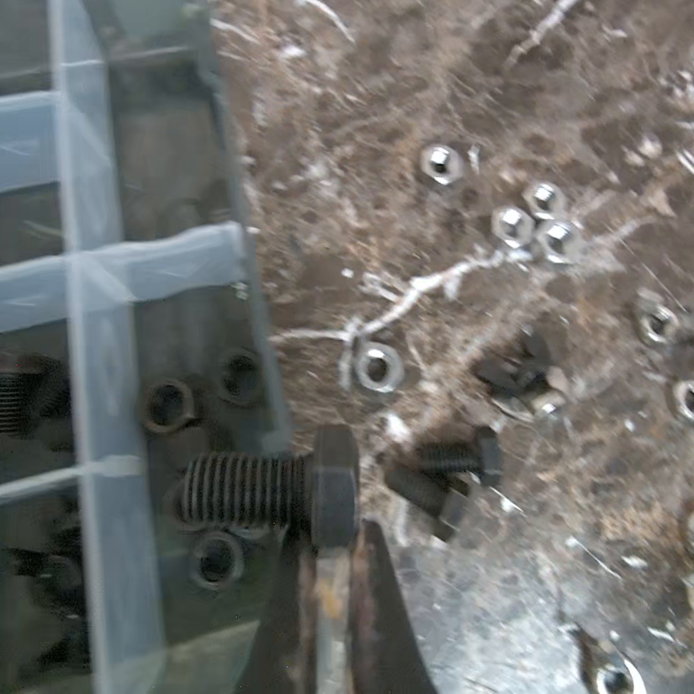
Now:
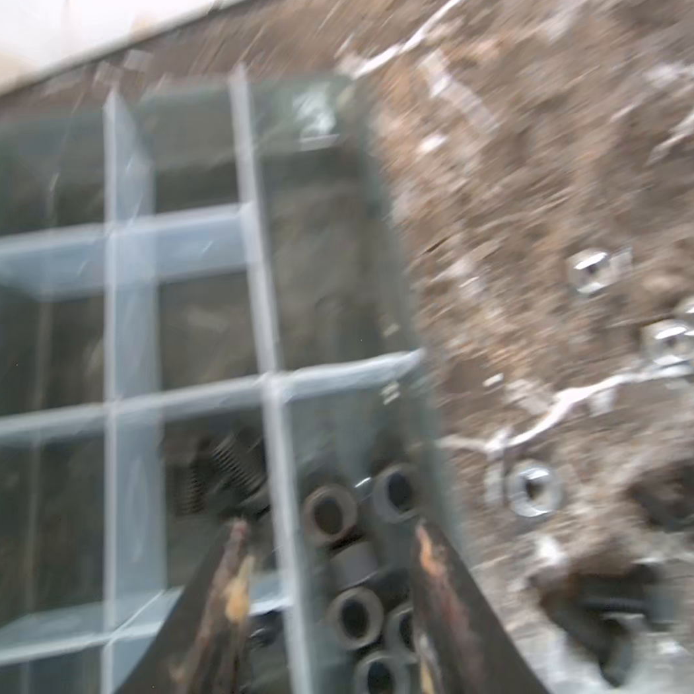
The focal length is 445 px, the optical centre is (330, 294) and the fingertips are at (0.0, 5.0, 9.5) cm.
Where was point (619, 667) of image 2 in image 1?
[447, 519]
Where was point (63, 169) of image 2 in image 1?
out of view
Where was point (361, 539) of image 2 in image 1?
[201, 424]
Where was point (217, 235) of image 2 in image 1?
[37, 126]
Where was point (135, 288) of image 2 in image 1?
out of view
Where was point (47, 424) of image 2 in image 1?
out of view
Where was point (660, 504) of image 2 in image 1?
[503, 374]
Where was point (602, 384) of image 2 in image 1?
[451, 272]
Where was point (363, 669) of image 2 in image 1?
[199, 550]
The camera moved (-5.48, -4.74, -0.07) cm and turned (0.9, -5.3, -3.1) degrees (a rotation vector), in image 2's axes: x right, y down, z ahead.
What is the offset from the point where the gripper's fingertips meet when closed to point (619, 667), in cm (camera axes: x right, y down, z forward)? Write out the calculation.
Same point in image 1: (447, 519)
Lens distortion: small
Corrected for the turn = (447, 519) rotated by (-0.9, 5.3, 3.1) degrees = (480, 542)
Shift in x = 480 - 619 = -139 px
Pixels from centre = 480 - 330 = 150 px
Depth = (focal length × move right - pixels from centre × move ahead) / shift = (445 × (-5.48) - 150 × (-0.07)) / (-139) = (-2438.6 - (-10.5)) / (-139) = -2428.1 / (-139) = 17.5 cm
Right of the camera ≈ 11.4 cm
Down from the camera ≈ 13.8 cm
Offset = (right, down, depth) - fingertips = (11.4, 13.8, 17.5) - (0.0, 5.0, 9.5) = (11.4, 8.8, 8.0) cm
Is that point where the fingertips would close? no
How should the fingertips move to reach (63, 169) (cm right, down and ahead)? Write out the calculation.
Same point in image 1: out of view, so can't triangulate
Estimated depth ≈ 25.5 cm
Right of the camera ≈ -15.3 cm
Down from the camera ≈ -6.7 cm
Offset = (right, down, depth) - fingertips = (-15.3, -6.7, 25.5) - (0.0, 5.0, 9.5) = (-15.3, -11.7, 16.0) cm
Is that point where the fingertips would close? no
